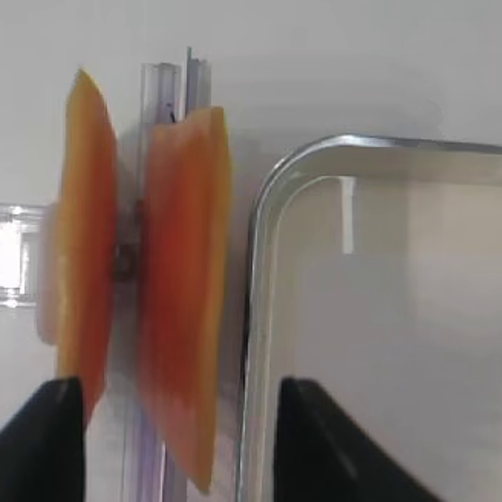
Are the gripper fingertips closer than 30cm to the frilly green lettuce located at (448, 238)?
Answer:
frilly green lettuce not found
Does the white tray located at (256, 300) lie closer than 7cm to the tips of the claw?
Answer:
no
